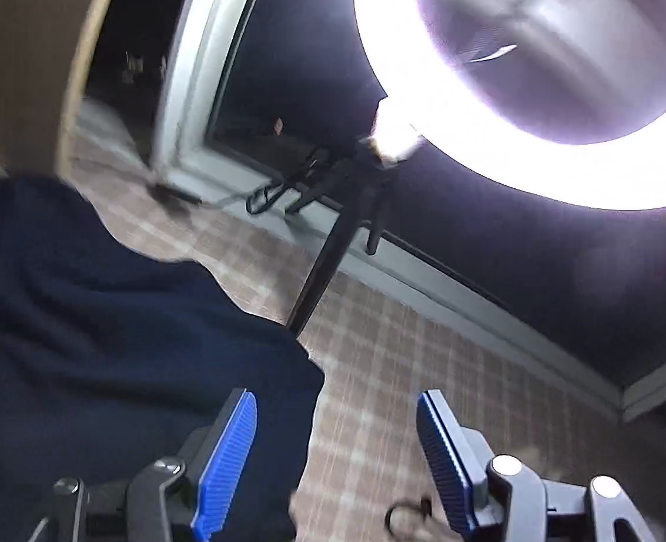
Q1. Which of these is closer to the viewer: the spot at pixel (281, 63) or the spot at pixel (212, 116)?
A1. spot at pixel (281, 63)

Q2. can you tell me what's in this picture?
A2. a gripper with blue-padded fingers points at a checked surface with dark cloth on it, with a glowing ring light on a black stand in front of dark window panes.

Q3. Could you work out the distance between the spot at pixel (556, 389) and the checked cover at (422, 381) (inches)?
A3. 10.6

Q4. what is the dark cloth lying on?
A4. the checked surface

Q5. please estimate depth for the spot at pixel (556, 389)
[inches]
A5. 18.0

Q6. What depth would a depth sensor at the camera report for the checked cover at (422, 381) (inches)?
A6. 14.5

